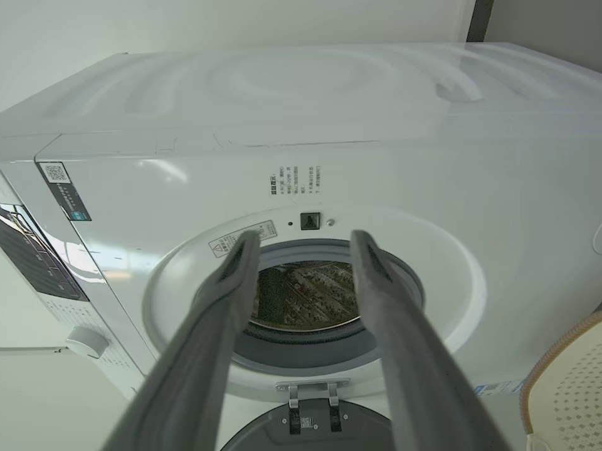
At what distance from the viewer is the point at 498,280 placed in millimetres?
404

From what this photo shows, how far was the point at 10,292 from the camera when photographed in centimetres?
111.4

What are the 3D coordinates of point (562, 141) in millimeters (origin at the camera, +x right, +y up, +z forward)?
(247, 79, 283)

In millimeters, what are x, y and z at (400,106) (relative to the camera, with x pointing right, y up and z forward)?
(112, 134, 345)

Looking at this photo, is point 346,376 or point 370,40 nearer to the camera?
point 346,376

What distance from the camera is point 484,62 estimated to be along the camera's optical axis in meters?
0.525

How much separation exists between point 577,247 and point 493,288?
0.110m

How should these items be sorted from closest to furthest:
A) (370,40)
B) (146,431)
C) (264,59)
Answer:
(146,431), (264,59), (370,40)

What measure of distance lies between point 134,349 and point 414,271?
0.431 m

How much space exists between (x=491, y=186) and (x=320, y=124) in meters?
0.183

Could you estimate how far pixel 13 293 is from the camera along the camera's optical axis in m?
1.120

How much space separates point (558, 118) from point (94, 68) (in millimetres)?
705

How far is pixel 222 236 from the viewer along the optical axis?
0.357 metres

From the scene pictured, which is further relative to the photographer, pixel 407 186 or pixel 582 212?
pixel 582 212

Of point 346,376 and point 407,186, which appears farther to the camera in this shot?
point 346,376

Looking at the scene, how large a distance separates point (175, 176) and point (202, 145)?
39 mm

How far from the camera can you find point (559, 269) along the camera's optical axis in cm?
39.9

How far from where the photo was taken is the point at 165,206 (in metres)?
0.303

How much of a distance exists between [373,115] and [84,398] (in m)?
1.470

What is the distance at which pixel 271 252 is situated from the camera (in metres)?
0.379

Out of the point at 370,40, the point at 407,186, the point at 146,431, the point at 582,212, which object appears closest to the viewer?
the point at 146,431

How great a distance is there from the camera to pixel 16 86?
74.2 cm

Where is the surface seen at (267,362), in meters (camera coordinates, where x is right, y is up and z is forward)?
(-0.061, -0.249, 0.564)
